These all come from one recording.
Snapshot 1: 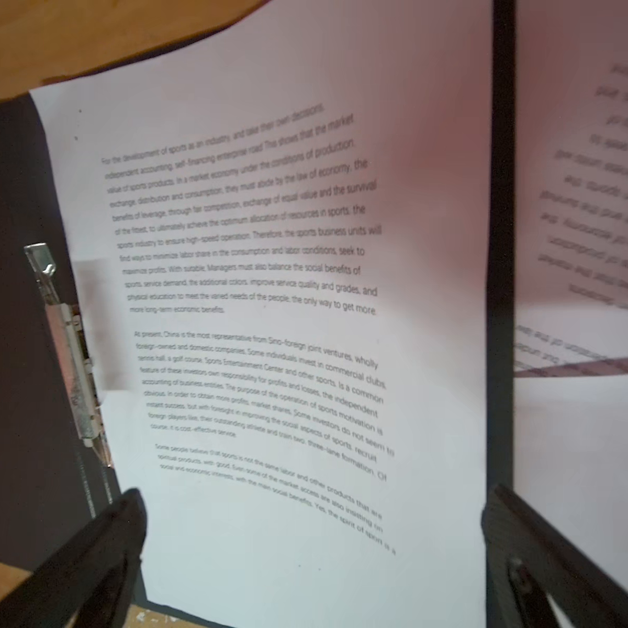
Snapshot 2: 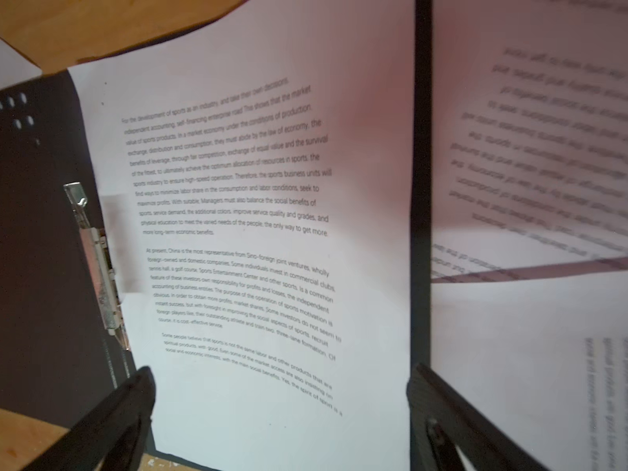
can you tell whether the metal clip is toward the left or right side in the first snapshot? left
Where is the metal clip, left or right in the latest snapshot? left
